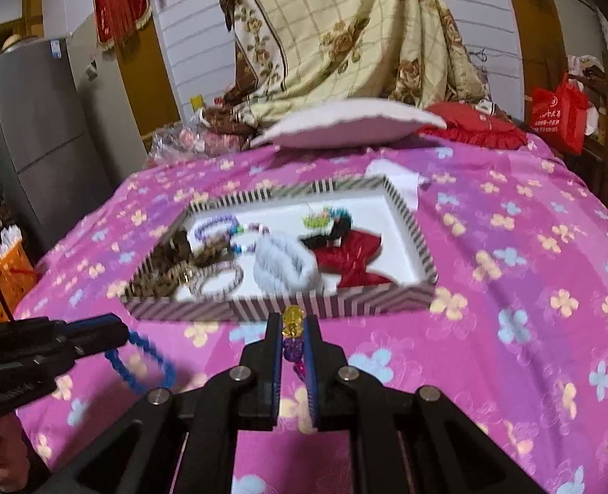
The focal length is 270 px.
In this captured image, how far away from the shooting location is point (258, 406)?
0.066 meters

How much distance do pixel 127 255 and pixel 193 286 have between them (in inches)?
8.67

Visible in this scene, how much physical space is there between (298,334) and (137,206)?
2.167 feet

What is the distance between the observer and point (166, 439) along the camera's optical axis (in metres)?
0.050

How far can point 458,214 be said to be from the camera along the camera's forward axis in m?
0.329

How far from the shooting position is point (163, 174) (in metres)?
0.787

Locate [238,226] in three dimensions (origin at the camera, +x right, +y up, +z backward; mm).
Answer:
(-98, 30, -387)

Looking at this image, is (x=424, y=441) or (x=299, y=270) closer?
(x=424, y=441)

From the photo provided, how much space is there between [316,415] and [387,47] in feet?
3.286

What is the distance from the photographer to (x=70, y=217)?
3.173ft

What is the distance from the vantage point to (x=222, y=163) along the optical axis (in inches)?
28.19

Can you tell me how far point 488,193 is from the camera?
0.362 meters

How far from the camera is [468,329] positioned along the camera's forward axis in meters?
0.189

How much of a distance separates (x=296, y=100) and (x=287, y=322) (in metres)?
0.957

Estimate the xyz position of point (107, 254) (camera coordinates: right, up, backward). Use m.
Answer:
(-0.386, -0.012, -0.416)

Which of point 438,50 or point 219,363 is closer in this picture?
point 219,363

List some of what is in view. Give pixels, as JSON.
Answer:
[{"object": "striped box", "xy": [282, 304]}, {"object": "pink floral bedspread", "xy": [536, 260]}]

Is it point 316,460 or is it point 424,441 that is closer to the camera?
point 424,441
